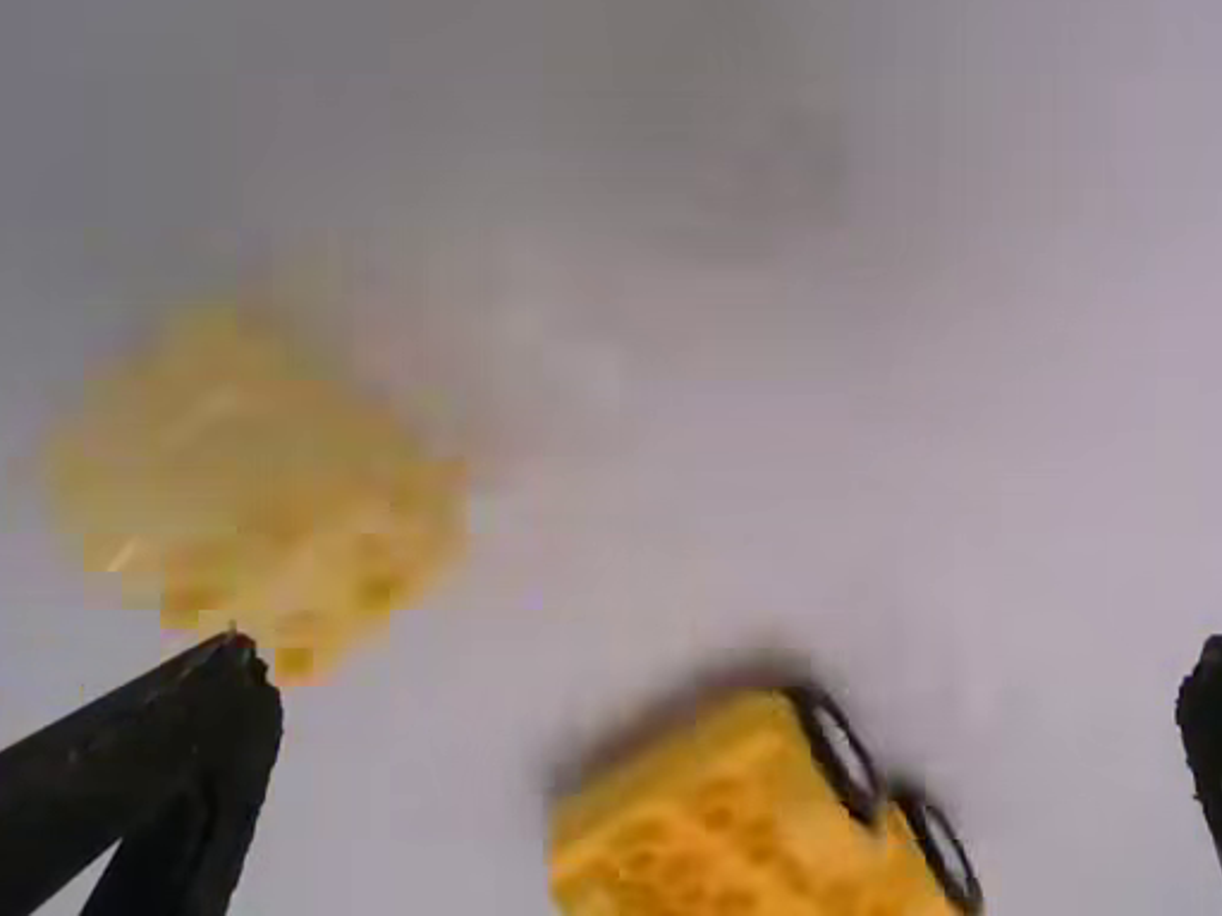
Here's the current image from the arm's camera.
- Let me know whether the blurred yellow block at pixel <266, 501> exceeds 8 cm in width.
= Nope.
- What's the z-distance of the blurred yellow block at pixel <266, 501> from the camera? (Unit: centimeters) Digits only.
= 12.2
